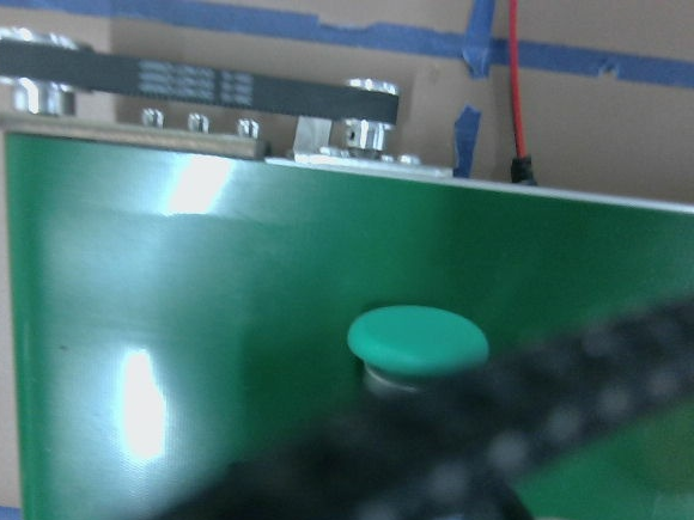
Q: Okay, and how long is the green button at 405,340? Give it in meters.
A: ~0.041 m.
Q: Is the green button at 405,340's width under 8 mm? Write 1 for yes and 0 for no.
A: 0
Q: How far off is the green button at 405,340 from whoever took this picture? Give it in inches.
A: ~6.5 in.
